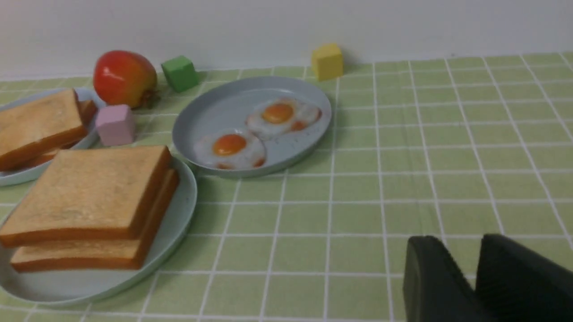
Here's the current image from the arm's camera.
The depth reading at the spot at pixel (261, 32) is 570 mm.
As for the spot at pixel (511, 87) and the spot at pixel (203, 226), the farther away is the spot at pixel (511, 87).
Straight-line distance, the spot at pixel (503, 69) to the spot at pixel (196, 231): 427 mm.
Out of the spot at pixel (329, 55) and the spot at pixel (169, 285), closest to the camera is the spot at pixel (169, 285).
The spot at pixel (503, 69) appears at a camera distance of 520 mm.
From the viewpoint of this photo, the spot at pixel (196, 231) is 378 mm away.
